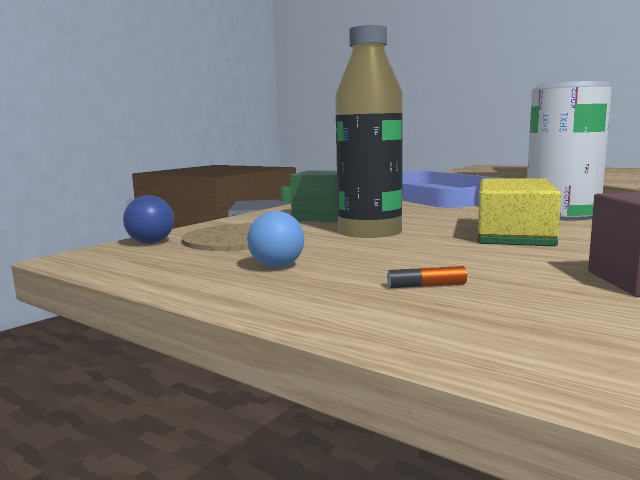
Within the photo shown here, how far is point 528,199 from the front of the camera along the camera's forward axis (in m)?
0.382

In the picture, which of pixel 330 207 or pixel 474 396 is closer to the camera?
pixel 474 396

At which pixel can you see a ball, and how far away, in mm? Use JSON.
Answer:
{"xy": [148, 219], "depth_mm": 413}

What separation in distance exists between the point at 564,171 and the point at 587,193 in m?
0.029

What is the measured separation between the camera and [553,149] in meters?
0.470

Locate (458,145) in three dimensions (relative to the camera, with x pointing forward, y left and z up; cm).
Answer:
(300.5, -79.2, 54.0)

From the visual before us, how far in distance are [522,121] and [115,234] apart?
2392mm

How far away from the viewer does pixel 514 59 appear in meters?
2.706

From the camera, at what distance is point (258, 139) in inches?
152.17

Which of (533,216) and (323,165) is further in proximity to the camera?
(323,165)

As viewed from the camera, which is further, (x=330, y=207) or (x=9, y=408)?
(x=9, y=408)

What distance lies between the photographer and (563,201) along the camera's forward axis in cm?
47.4

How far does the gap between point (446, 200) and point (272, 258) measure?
293 millimetres

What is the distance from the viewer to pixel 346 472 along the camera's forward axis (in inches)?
61.45

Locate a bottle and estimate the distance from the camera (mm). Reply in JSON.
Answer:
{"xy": [369, 139], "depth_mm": 415}

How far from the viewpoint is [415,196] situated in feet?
1.992

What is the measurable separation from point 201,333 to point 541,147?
1.190ft

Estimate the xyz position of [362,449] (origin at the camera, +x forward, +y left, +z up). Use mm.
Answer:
(1668, -135, -665)

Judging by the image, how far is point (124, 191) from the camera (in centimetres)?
316.3
